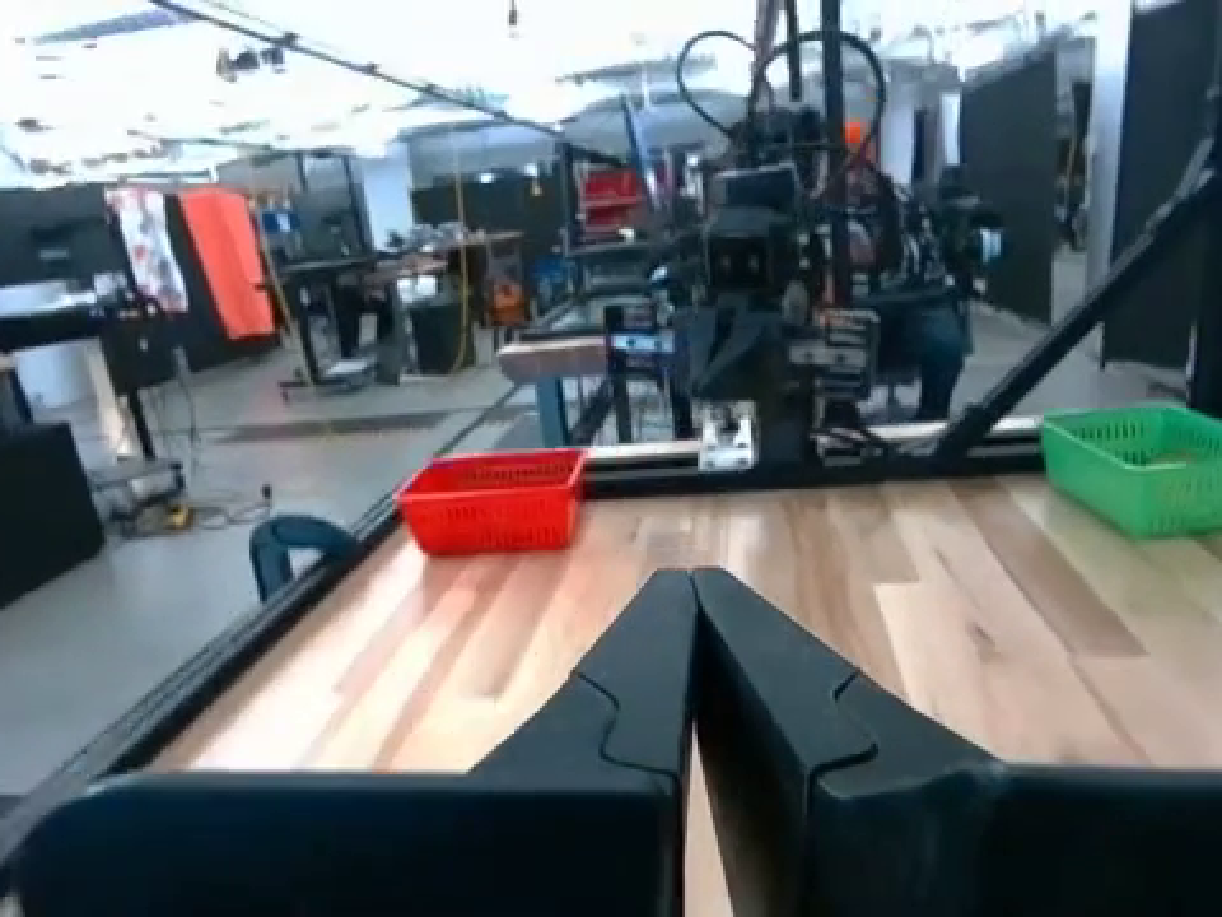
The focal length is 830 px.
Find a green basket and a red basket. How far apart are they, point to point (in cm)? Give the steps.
Green basket: pixel (1172, 472), depth ≈ 54.8 cm
Red basket: pixel (495, 500), depth ≈ 66.2 cm
Difference in the image plane ≈ 47.1 cm
Depth difference = 66.2 - 54.8 = 11.4 cm
Straight-line distance = sqrt(difference in the image plane^2 + depth difference^2) = sqrt(47.1^2 + 11.4^2) = 48.5 cm
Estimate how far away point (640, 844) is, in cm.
3.6
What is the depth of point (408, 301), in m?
5.257
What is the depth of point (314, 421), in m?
5.185
